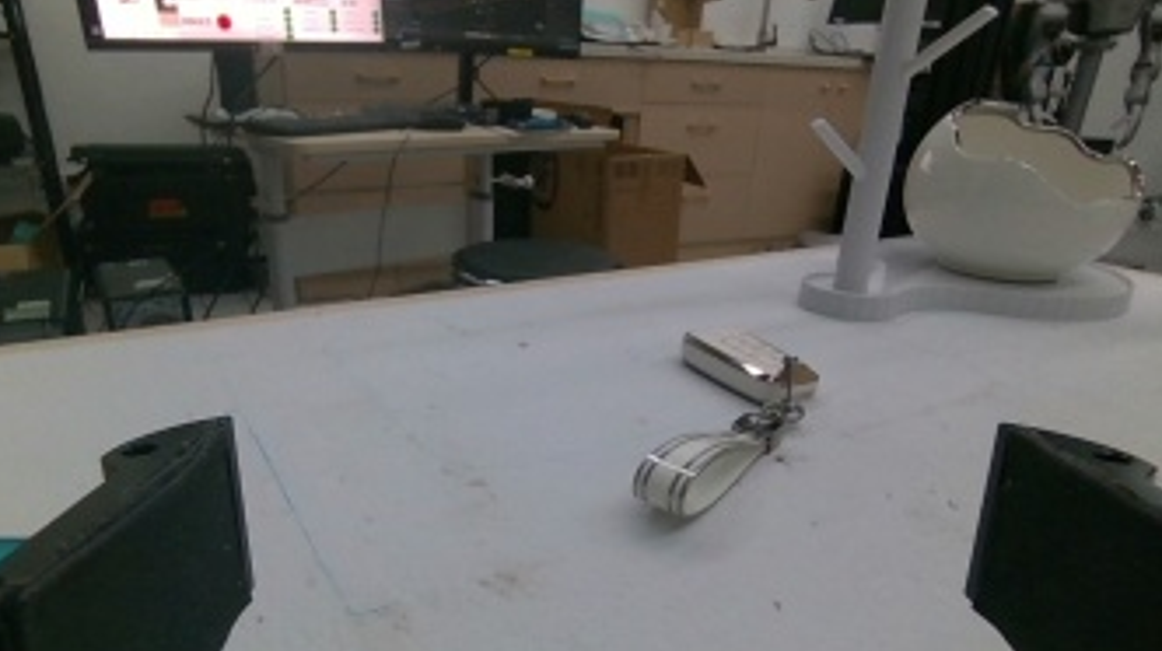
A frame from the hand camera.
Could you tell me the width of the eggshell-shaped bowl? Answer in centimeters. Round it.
13 cm
